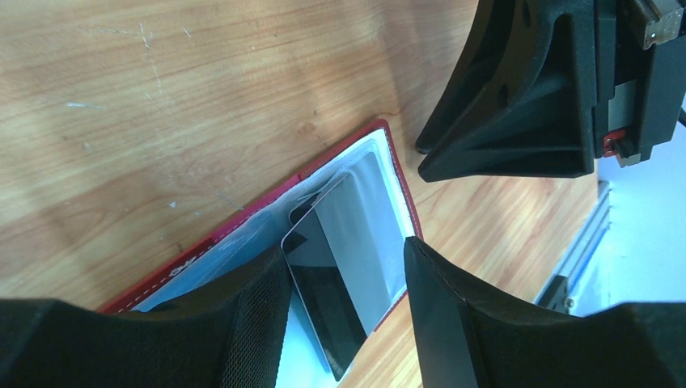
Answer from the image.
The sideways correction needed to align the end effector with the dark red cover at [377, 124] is 0.014 meters right.
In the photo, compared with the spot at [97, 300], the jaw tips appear higher.
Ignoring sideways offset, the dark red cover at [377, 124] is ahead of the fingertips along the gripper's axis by 0.065 meters.
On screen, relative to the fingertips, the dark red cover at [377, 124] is higher.
